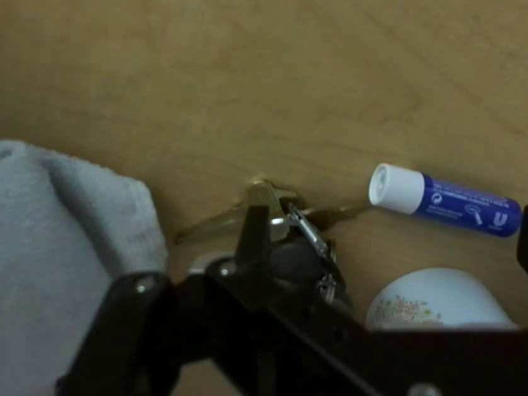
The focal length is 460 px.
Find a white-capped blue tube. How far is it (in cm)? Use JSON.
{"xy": [410, 193], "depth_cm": 19.7}
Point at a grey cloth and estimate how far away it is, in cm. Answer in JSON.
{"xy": [26, 224], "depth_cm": 16.8}
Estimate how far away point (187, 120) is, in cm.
19.2
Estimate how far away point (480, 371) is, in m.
0.08
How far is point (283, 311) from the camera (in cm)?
9.1
